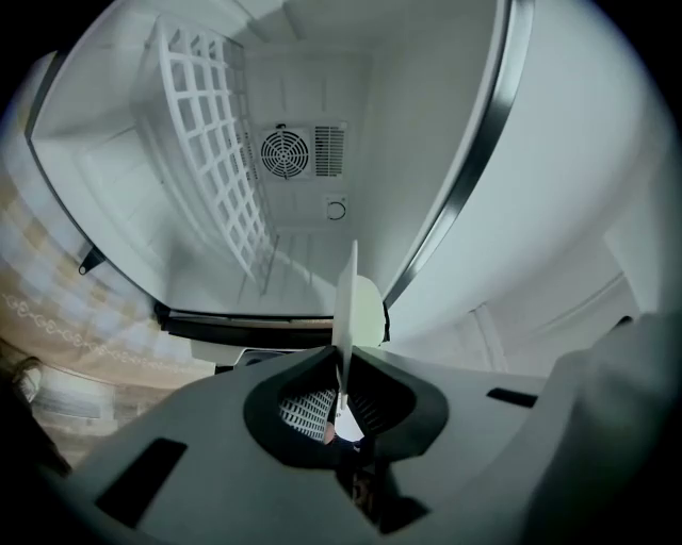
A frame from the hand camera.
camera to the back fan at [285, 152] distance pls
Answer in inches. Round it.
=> 9 in.
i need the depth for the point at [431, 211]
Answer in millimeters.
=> 106 mm.
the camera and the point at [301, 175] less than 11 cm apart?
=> No.
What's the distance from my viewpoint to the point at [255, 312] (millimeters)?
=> 249 mm.
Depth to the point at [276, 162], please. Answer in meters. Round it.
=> 0.23 m.
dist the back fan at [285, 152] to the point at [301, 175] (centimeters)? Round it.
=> 5 cm.
